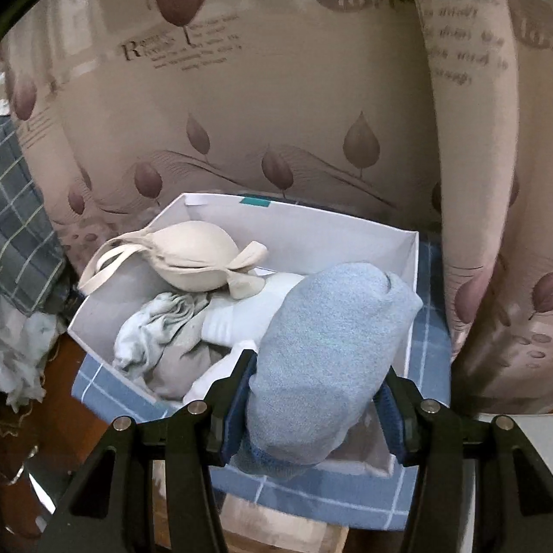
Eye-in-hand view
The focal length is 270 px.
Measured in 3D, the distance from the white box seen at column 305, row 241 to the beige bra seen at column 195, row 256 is 12.8 centimetres.
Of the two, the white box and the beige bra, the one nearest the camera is the beige bra.
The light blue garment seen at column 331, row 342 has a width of 4.6 centimetres.
